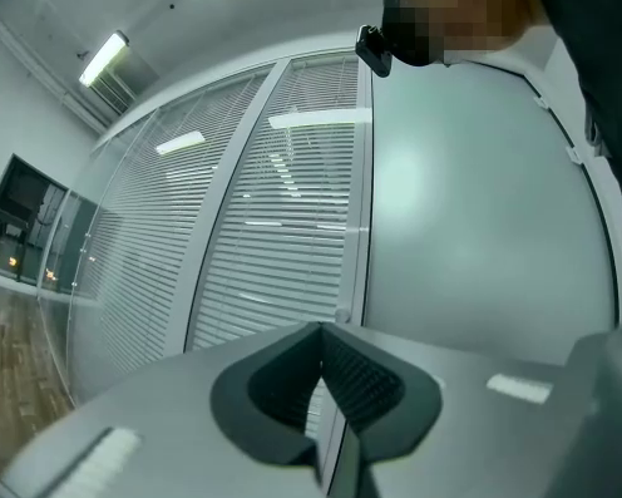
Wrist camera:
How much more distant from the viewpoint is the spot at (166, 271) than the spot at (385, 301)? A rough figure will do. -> The spot at (166, 271) is 153mm farther back.
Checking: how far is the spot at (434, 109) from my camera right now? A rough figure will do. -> Its depth is about 439mm.
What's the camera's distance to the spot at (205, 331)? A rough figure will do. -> The camera is 444mm from the spot at (205, 331).
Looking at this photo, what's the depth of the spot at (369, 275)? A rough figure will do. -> Roughly 396mm from the viewpoint.
